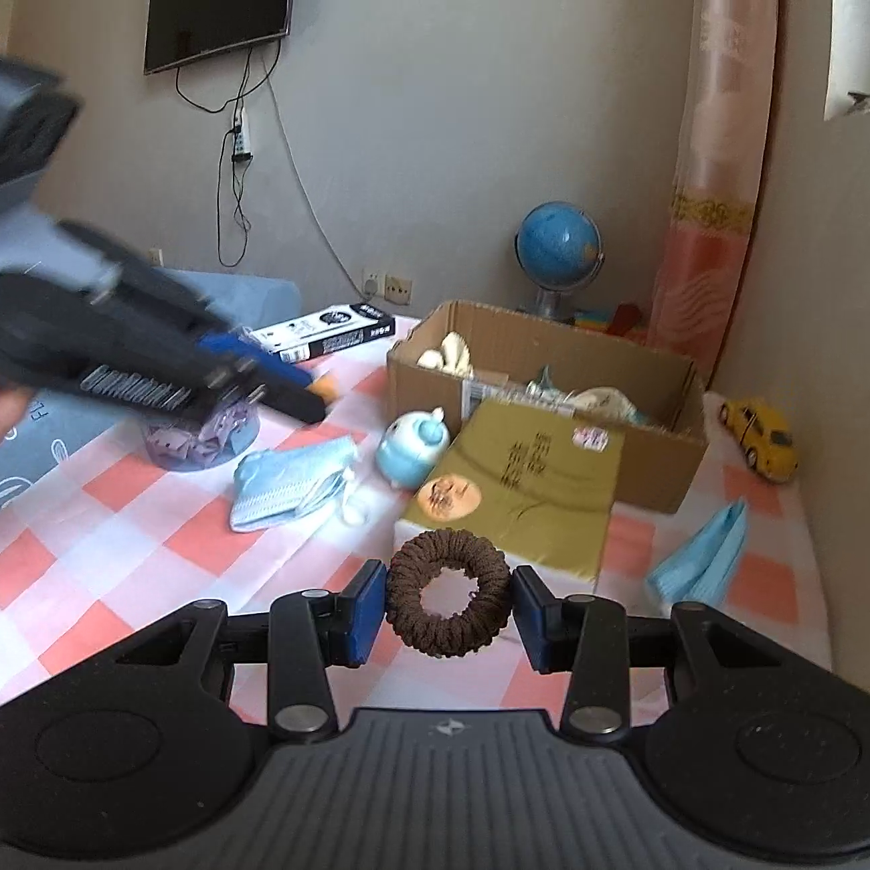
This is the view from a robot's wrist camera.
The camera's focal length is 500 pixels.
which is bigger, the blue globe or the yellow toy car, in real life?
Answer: blue globe
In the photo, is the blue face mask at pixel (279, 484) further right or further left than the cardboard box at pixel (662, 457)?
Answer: left
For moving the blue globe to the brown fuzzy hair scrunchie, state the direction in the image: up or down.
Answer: down
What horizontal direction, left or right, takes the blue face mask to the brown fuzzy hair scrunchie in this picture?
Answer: right
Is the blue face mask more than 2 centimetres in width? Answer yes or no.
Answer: yes
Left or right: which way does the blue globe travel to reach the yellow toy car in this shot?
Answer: right
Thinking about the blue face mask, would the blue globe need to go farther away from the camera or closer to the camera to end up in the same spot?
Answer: closer
